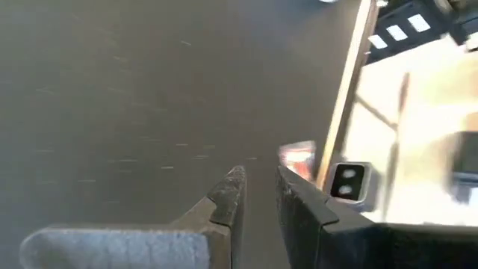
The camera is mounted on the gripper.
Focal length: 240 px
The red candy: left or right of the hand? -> Right.
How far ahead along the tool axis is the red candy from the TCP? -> 15 centimetres.
